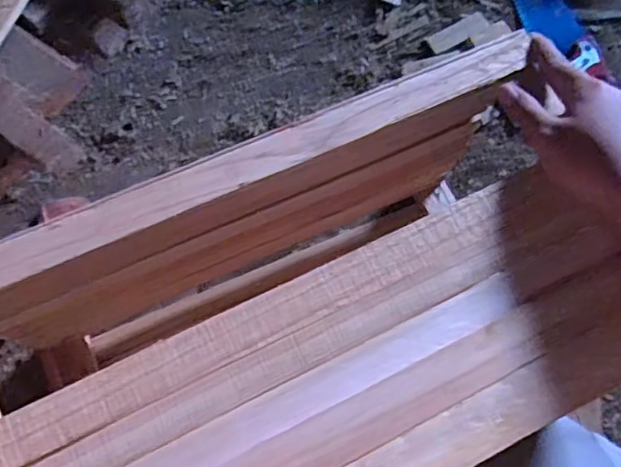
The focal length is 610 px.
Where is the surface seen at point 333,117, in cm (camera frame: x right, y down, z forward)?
(1.8, -9.1, 47.2)

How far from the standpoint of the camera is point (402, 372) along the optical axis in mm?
406

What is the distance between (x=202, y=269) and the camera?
0.766 m

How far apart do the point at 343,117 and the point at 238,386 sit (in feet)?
0.707

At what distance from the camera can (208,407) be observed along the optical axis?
0.400 metres

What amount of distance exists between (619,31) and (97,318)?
82.6 centimetres

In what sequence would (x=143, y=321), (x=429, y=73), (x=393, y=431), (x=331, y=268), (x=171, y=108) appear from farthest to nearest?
(x=171, y=108) > (x=143, y=321) > (x=429, y=73) > (x=331, y=268) > (x=393, y=431)

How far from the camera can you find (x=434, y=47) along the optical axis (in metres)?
0.878

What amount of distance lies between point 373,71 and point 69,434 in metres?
0.645

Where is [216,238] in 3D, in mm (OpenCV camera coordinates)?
(-116, 6, 755)

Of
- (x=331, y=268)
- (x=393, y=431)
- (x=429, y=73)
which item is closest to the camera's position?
(x=393, y=431)

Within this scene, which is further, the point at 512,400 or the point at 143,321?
the point at 143,321

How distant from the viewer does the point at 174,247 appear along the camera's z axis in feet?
2.440

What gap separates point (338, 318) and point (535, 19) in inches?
26.86

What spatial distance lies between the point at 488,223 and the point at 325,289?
129mm

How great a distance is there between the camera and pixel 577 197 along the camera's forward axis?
0.422 meters

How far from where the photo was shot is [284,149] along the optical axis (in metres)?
0.465

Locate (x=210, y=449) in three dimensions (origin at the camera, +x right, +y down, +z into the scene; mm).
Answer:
(-63, 137, 392)

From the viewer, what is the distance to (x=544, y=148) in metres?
0.438

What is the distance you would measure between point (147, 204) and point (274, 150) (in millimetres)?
103

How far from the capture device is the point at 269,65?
2.857 feet

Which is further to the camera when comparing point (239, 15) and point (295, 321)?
point (239, 15)

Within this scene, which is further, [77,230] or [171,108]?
[171,108]
